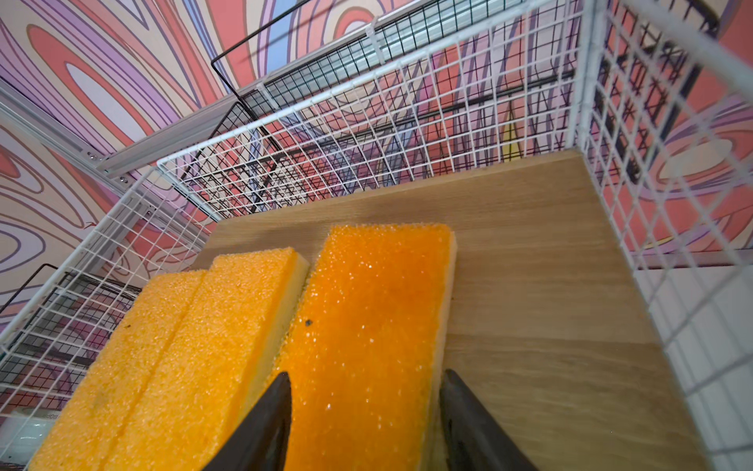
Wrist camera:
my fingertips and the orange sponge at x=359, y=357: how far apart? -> 0.009 metres
